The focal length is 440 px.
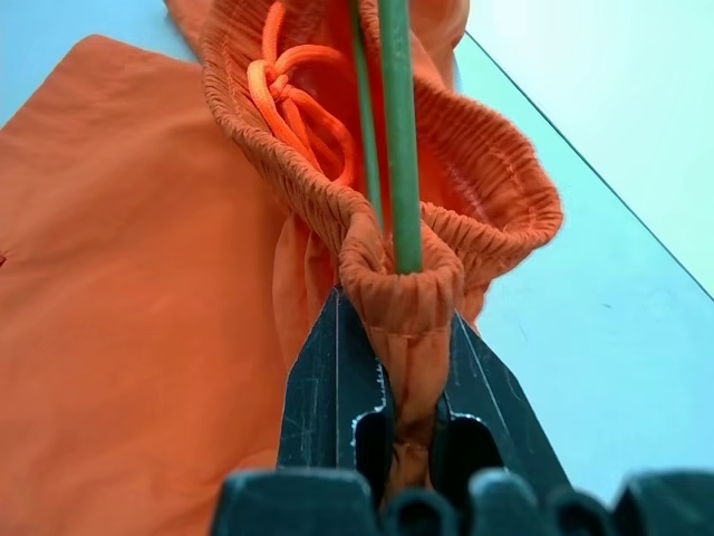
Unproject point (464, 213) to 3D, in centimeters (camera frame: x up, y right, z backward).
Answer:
(1.5, 3.2, -12.3)

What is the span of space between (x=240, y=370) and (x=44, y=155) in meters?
0.139

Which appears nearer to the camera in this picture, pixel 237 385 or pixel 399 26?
pixel 399 26

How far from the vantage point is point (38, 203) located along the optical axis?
0.629 feet

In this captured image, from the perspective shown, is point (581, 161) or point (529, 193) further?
point (581, 161)

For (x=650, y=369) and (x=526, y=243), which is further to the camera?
(x=650, y=369)

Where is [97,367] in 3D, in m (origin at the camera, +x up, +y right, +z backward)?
(-0.039, -0.095, -0.166)

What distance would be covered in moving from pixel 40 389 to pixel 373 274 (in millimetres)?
152

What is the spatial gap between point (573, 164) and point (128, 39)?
29.1 cm

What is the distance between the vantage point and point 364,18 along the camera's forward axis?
0.403ft

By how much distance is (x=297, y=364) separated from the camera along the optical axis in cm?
6.7

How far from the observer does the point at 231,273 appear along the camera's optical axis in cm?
19.8

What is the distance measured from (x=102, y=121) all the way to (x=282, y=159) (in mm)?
177

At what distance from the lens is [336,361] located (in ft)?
0.214

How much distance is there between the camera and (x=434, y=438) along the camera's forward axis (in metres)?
0.063

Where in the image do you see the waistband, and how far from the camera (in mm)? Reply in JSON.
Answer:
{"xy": [402, 285], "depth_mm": 61}

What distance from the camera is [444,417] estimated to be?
61mm

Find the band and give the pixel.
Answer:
[398,134]

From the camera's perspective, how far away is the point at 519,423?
61 mm
